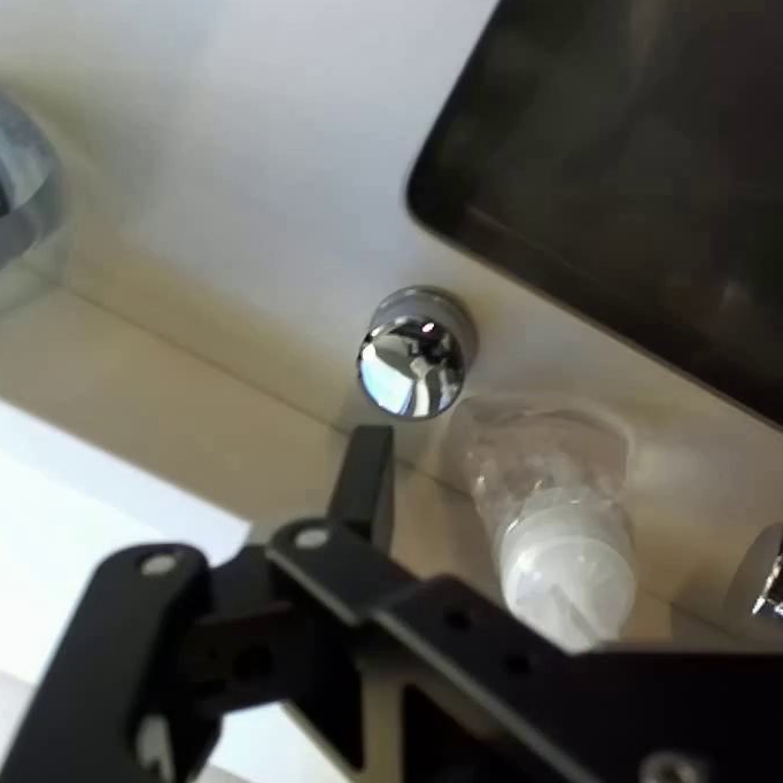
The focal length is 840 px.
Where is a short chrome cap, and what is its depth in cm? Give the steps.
Position in the image: (413, 358)
Edges: (365, 334), (468, 372)
Size in pixels = √((468 - 365)² + (372 - 334)²) = 110 px
Physical size ≈ 4.0 cm
Depth = focal length × physical size / size in pixels = 840 × 4.0 / 110 = 30.5 cm
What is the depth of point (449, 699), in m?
0.084
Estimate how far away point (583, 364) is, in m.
0.369
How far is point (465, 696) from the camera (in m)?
0.081
